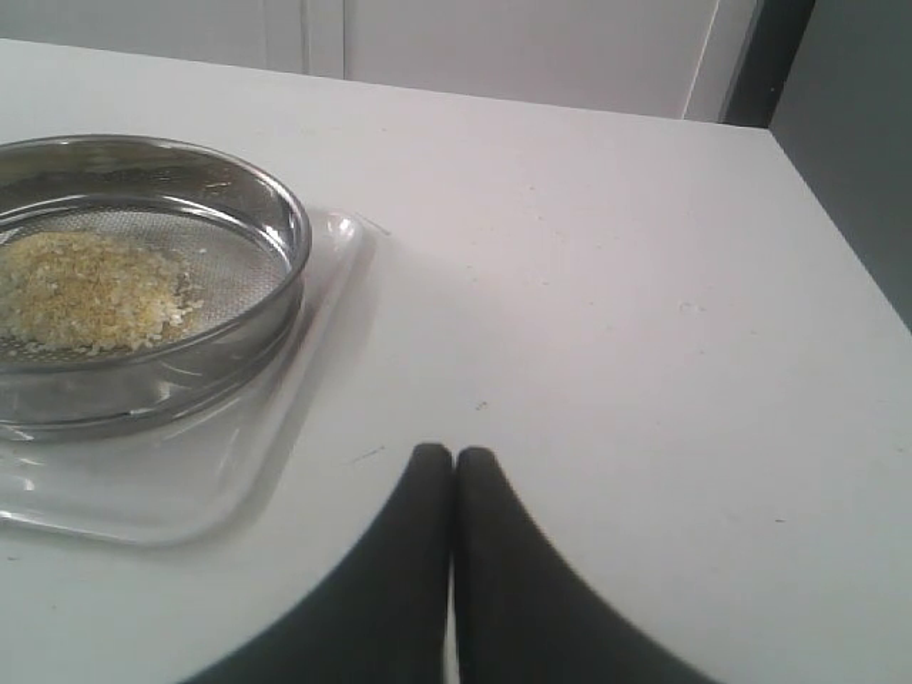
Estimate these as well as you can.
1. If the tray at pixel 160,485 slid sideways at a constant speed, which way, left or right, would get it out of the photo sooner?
left
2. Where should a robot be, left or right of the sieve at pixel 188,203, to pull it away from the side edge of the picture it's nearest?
right
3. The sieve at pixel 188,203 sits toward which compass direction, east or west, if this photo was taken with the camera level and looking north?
west
